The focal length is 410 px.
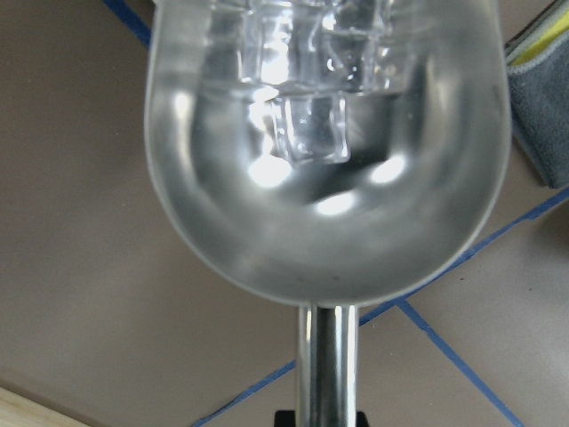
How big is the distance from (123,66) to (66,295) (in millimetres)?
206

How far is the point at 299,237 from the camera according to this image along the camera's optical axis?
0.379 ft

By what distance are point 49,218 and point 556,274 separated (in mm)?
446

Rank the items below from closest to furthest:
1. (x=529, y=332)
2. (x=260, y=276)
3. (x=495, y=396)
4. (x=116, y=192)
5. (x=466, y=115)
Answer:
(x=260, y=276), (x=466, y=115), (x=116, y=192), (x=529, y=332), (x=495, y=396)

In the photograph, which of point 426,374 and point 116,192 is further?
point 426,374

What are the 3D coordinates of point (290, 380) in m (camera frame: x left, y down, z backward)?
(-0.005, 0.177, -0.432)

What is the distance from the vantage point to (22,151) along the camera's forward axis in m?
0.289

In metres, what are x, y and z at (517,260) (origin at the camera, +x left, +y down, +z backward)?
(-0.211, 0.044, -0.374)

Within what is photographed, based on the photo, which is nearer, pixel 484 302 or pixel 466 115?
pixel 466 115

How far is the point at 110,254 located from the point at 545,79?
1.136 ft

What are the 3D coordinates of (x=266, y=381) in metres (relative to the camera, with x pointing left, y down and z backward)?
(0.020, 0.177, -0.430)

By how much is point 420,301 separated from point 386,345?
0.063 m

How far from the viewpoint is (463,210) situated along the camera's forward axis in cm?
16.9

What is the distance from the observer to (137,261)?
0.342 m

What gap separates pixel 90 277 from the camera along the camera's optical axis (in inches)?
13.66

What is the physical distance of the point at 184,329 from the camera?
38.5 centimetres

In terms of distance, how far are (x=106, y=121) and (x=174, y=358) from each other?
239 mm

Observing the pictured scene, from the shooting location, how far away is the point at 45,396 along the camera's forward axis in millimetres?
415

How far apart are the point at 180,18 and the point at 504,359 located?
46.4 cm

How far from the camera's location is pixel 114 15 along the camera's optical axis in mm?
252

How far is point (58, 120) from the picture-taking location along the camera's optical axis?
280 mm

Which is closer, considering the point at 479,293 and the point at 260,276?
the point at 260,276

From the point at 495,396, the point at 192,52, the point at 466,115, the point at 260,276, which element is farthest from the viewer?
the point at 495,396
